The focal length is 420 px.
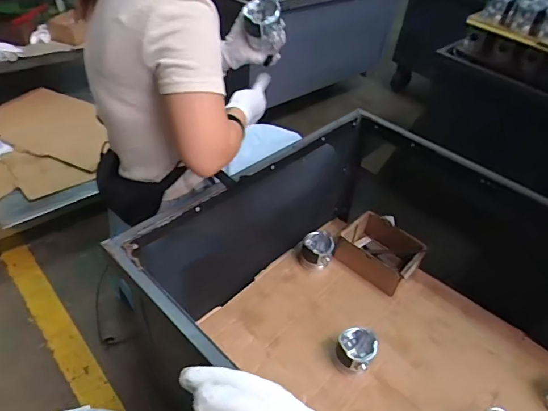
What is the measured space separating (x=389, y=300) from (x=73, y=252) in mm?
1032

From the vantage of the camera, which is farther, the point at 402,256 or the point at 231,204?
the point at 402,256

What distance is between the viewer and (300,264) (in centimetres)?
113.4

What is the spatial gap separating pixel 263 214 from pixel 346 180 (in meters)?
0.285

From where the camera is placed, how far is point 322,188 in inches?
46.22

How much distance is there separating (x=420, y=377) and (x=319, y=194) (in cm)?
52.3

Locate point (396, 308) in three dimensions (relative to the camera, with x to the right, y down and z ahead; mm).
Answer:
(306, 257, 1046)

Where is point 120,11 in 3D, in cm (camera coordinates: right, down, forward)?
(-23.9, -30.1, 64.9)

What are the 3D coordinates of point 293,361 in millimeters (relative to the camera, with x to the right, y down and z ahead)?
(43, 349, 937)

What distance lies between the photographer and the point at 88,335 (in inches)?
48.24

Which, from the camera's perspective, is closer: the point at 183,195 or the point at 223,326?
the point at 183,195

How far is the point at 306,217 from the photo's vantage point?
1.194 m

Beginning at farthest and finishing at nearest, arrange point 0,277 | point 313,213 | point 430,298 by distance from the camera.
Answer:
point 0,277, point 313,213, point 430,298

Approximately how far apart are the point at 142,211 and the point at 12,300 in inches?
28.18

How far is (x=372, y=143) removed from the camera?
159.8 centimetres

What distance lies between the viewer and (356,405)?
34.27 inches

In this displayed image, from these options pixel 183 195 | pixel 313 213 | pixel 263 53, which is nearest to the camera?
pixel 183 195

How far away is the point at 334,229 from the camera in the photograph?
1264 millimetres

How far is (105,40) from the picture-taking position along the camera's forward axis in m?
0.673

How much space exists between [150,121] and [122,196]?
214mm

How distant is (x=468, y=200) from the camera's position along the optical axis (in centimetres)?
113.4

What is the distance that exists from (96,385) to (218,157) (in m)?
0.817

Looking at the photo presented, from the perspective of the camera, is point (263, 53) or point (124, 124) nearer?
point (124, 124)
